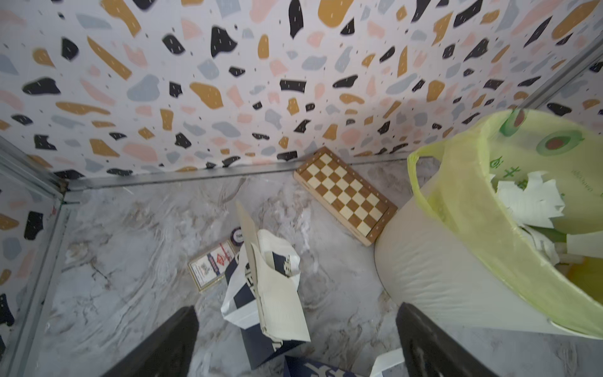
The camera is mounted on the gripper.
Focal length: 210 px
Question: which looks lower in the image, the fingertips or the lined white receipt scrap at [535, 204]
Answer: The fingertips.

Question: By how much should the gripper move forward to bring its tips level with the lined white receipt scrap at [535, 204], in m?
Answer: 0.218 m.

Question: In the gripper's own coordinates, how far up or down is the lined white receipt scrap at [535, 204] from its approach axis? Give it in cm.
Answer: 6.7 cm down.

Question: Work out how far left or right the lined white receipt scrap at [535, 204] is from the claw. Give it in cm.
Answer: 36.0 cm to the right.

